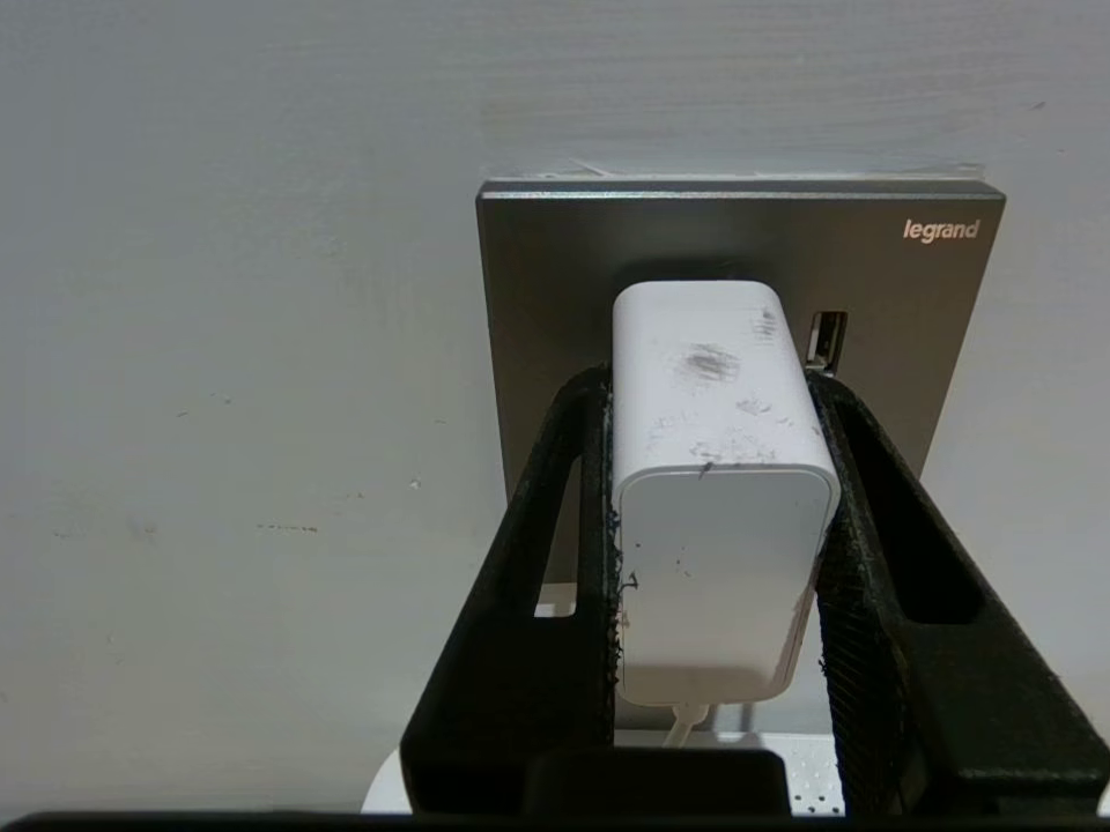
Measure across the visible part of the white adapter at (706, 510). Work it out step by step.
Physical size ~ 2.9 cm
Edge pixels: (616, 510), (835, 510)
Size in the image = 835 - 616 = 219 px
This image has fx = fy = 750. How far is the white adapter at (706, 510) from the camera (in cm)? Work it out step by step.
Depth = focal length * physical size / size in the image = 750 * 2.9 / 219 = 9.9 cm
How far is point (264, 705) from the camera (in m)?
0.19
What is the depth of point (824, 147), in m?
0.12
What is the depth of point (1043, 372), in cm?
14.6
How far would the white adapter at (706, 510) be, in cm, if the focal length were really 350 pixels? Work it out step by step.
Depth = focal length * physical size / size in the image = 350 * 2.9 / 219 = 4.6 cm
